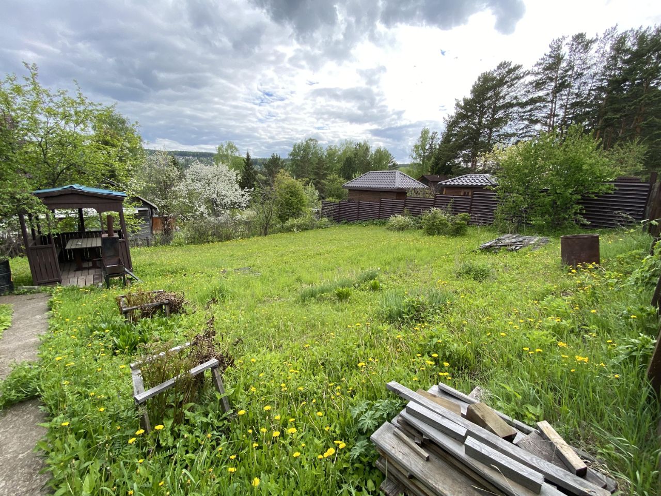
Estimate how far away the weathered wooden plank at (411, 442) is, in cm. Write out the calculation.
Edge pixels: (393, 429), (429, 459)
Real span ~ 28.0 cm
Span in the image = sqrt((429 - 393)**2 + (459 - 429)**2) = 47 px
Focal length ~ 270 px
Distance = focal length * real span / span in the image = 270 * 28.0 / 47 = 160.9 cm
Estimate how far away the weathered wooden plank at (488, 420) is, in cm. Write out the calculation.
Edge pixels: (467, 407), (516, 433)
Real span ~ 33.3 cm
Span in the image = sqrt((516 - 467)**2 + (433 - 407)**2) = 55 px
Distance = focal length * real span / span in the image = 270 * 33.3 / 55 = 163.5 cm
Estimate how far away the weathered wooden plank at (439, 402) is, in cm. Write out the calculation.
Edge pixels: (418, 389), (461, 411)
Real span ~ 34.1 cm
Span in the image = sqrt((461 - 418)**2 + (411 - 389)**2) = 48 px
Distance = focal length * real span / span in the image = 270 * 34.1 / 48 = 191.8 cm
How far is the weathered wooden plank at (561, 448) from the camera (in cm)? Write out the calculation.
Edge pixels: (538, 421), (585, 474)
Real span ~ 37.4 cm
Span in the image = sqrt((585 - 538)**2 + (474 - 421)**2) = 71 px
Distance = focal length * real span / span in the image = 270 * 37.4 / 71 = 142.2 cm
